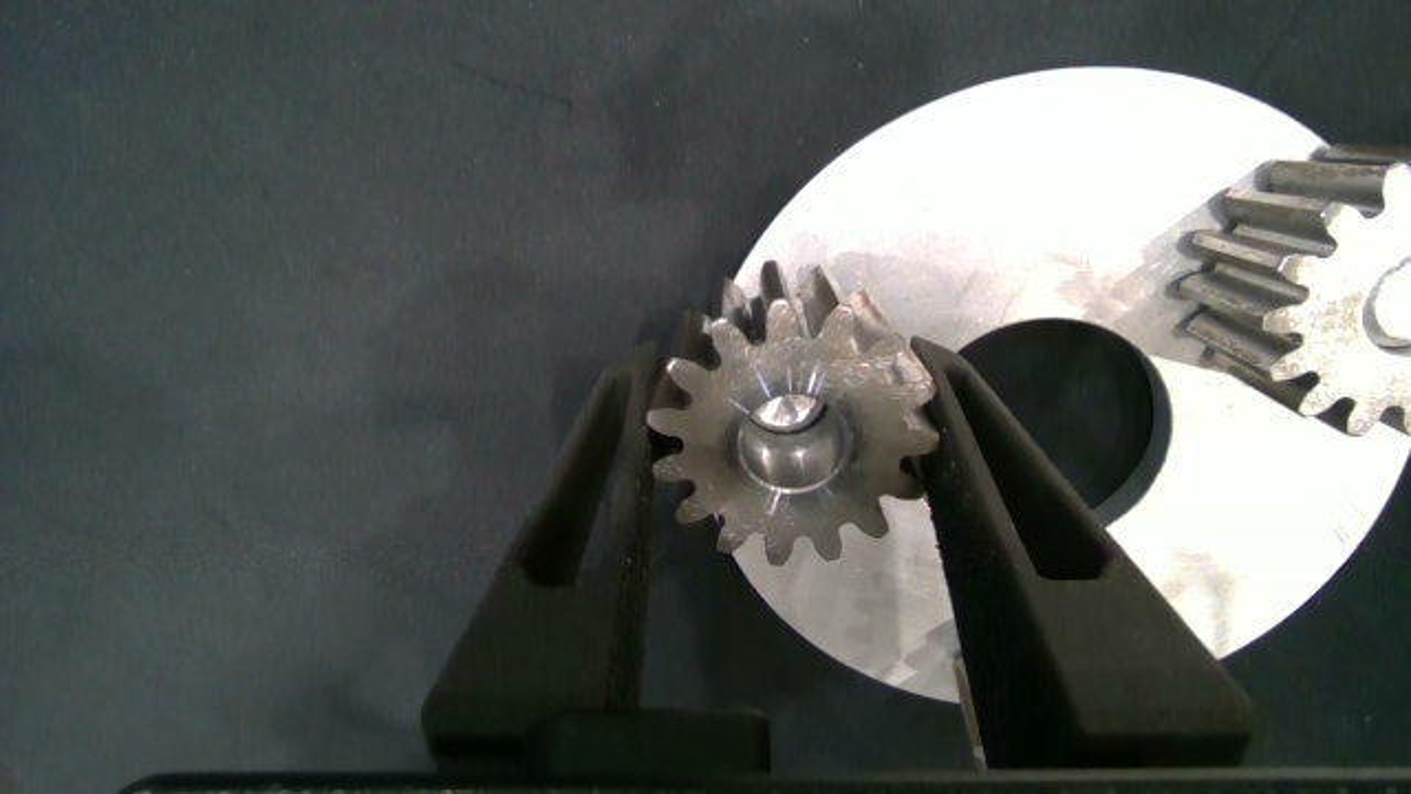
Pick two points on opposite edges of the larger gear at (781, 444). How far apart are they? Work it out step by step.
True size ≈ 3.9 cm
Endpoints: (721, 525), (879, 313)
Size in the image = √((879 - 721)² + (525 - 313)²) = 264 px
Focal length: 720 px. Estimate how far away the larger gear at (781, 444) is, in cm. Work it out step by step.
Depth = focal length × true size / size in the image = 720 × 3.9 / 264 = 10.6 cm
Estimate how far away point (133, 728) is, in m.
0.217
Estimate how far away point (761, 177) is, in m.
0.138
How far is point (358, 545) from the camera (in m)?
0.183
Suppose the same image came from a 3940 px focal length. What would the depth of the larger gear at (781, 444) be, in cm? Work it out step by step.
Depth = focal length × true size / size in the image = 3940 × 3.9 / 264 = 58.2 cm
